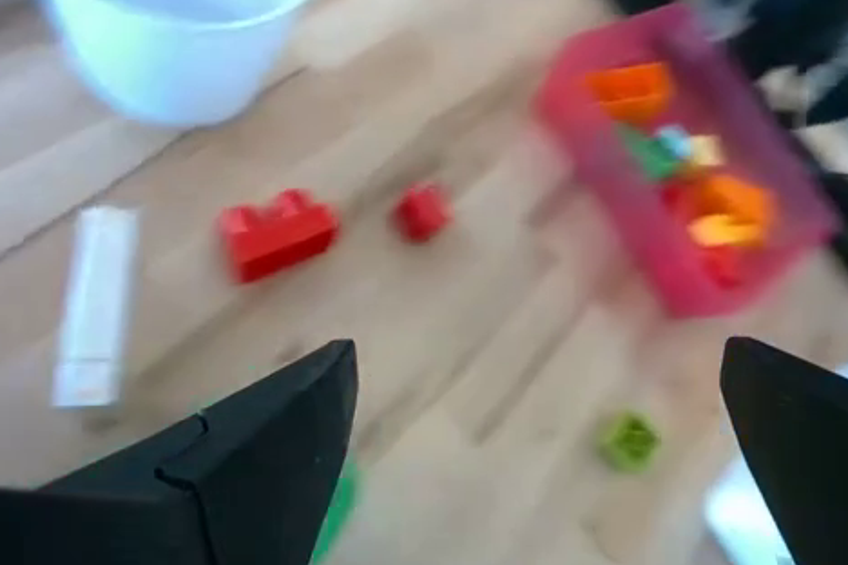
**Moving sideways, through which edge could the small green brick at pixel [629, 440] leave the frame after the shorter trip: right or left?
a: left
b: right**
b

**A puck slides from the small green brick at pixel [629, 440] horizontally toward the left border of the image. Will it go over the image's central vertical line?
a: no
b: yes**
b

